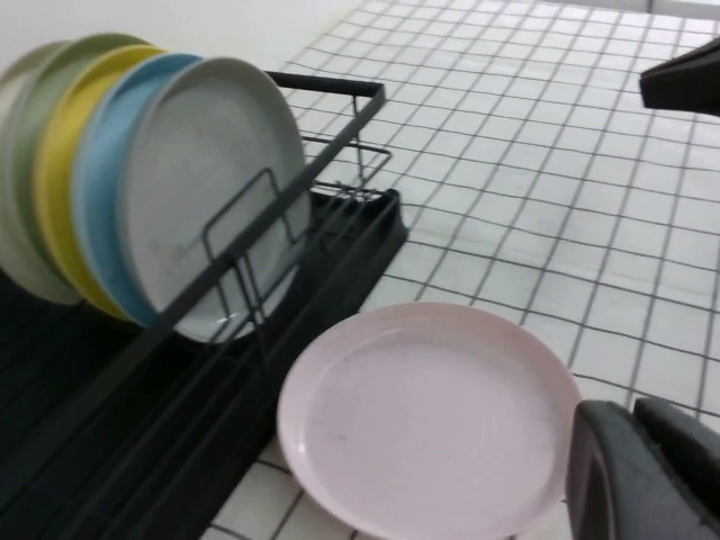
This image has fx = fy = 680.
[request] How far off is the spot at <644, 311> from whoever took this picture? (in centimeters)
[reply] 50.8 cm
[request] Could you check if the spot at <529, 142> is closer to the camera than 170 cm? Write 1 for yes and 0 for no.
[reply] 1
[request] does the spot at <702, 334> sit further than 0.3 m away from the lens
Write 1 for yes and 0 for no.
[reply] 1
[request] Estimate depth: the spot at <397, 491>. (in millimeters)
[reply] 395 mm
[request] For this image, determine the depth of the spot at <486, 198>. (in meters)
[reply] 0.629 m
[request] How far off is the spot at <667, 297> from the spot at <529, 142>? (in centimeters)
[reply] 25.4 cm
